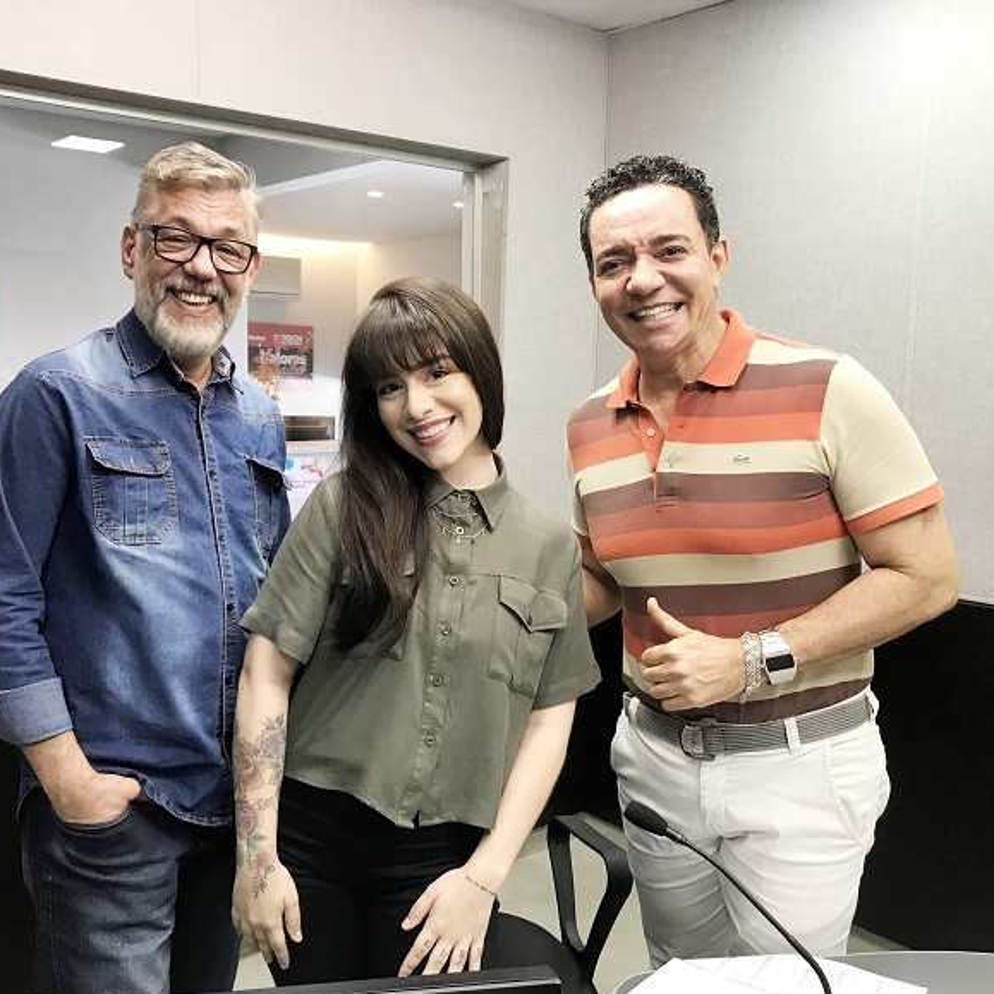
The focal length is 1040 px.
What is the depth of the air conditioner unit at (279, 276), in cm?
314.1
